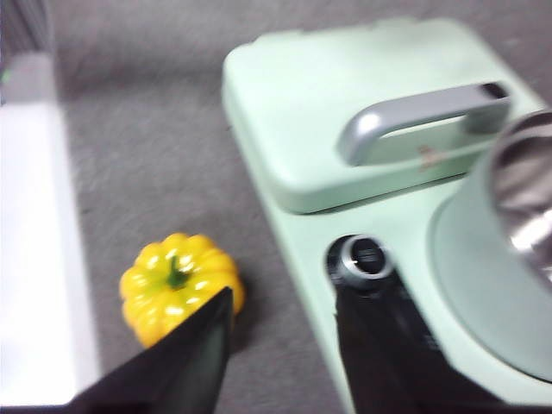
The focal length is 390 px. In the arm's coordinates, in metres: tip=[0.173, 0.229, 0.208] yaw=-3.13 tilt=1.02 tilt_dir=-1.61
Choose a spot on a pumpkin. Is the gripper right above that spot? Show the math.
Pumpkin: pixel (179, 285)
Going straight down, the gripper lands at: (260, 407)
Gap right in the picture ≈ -0.058 m
Gap up in the picture ≈ 0.061 m
Picture right, in the arm's axes = (cos(yaw), sin(yaw)) = (cos(-3.13), sin(-3.13)) = (-1.000, -0.012)
Picture up, in the arm's axes = (-sin(yaw), cos(yaw)) = (0.012, -1.000)
Move = gap right × picture right + gap up × picture up = -0.058 × (-1.000, -0.012) + 0.061 × (0.012, -1.000) = (0.059, -0.060) m
New position = tip + move = (0.173, 0.229) + (0.059, -0.060) = (0.232, 0.169) m
Length of the move = √(0.059² + (-0.060)²) = 0.084 m
Lined up (within 0.02 m)? 0.084 ≥ 0.02, so no
